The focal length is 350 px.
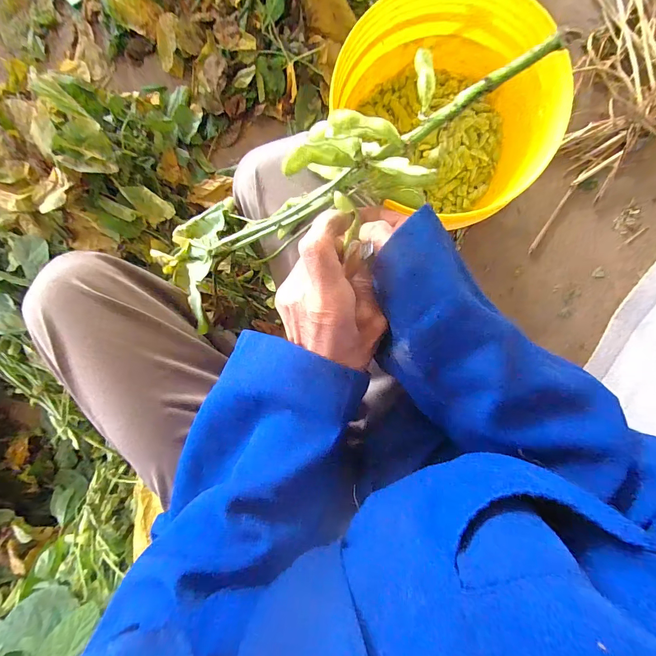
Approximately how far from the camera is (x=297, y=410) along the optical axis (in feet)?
0.824

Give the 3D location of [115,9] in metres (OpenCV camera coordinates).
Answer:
(-0.374, -0.559, 0.616)

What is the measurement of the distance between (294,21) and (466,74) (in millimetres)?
306

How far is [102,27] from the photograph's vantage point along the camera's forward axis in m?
0.629

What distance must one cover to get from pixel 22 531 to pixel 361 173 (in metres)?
0.823

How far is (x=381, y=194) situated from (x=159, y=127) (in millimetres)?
504

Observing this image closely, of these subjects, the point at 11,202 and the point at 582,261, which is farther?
the point at 582,261

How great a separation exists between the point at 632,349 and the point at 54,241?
987mm

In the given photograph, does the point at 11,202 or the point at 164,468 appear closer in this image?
the point at 164,468

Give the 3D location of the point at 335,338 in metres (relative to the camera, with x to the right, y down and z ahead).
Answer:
(0.004, 0.006, 0.218)

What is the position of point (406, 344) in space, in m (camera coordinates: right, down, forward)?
(0.051, 0.010, 0.228)

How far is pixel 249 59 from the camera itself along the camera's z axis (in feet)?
1.969

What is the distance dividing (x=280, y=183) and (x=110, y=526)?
1.800 feet

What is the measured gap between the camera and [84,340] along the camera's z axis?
12.21 inches

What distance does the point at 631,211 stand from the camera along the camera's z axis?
630 millimetres

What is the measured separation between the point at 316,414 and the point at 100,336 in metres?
0.216

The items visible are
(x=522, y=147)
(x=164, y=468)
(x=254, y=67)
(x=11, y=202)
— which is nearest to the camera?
(x=164, y=468)

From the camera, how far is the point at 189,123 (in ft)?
2.089

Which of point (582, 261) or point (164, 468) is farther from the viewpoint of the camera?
point (582, 261)

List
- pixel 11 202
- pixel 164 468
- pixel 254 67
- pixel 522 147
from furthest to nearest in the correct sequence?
1. pixel 254 67
2. pixel 11 202
3. pixel 522 147
4. pixel 164 468

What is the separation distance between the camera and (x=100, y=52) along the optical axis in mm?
640

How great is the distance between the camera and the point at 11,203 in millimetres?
494

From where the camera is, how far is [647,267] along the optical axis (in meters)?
0.627
